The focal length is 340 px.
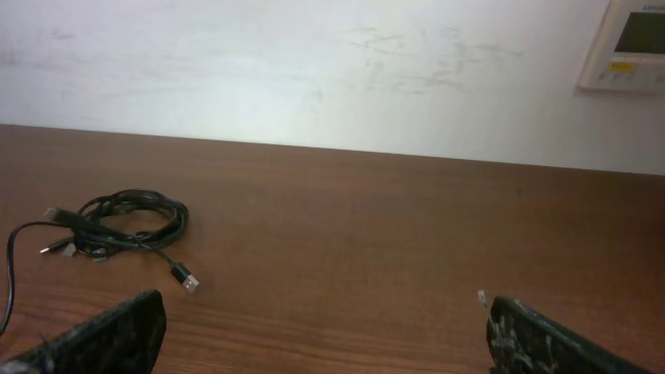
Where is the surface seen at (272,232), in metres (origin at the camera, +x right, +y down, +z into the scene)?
(-0.068, 0.056, 0.405)

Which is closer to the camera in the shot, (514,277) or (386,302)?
(386,302)

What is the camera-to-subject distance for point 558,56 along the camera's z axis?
52.3 cm

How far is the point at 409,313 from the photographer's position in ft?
1.010

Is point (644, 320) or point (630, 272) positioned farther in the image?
point (630, 272)

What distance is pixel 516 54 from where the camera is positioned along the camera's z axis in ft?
1.734

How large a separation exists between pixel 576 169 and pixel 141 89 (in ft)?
2.644

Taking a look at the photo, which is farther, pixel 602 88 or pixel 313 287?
pixel 602 88

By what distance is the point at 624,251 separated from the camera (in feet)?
1.307

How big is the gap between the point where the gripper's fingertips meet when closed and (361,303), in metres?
0.234

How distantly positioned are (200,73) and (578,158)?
69.3 centimetres

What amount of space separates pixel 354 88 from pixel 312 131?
0.111m

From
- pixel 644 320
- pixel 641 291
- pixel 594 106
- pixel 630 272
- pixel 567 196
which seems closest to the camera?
pixel 644 320

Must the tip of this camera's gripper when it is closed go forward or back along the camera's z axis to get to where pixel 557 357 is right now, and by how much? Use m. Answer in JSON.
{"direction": "back", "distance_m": 0.027}

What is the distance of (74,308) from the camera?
0.969ft

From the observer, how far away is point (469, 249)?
39.0cm

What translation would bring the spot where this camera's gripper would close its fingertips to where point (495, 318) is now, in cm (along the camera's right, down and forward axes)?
(4.5, 0.1, -0.3)

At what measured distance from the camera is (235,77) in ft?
1.945

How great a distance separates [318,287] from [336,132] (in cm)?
35.4

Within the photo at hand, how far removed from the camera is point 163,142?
0.629m

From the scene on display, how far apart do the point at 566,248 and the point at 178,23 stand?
659 millimetres

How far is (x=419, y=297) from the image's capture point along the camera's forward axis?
0.325m

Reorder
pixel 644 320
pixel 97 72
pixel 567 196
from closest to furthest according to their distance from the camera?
pixel 644 320, pixel 567 196, pixel 97 72

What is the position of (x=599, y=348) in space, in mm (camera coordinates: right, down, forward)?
(52, 31, 64)

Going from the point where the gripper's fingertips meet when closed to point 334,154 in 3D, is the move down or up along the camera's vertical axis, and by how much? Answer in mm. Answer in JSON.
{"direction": "up", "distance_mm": 92}

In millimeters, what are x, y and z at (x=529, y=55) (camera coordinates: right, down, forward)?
(315, -206, 527)

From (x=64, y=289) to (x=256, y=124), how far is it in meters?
0.398
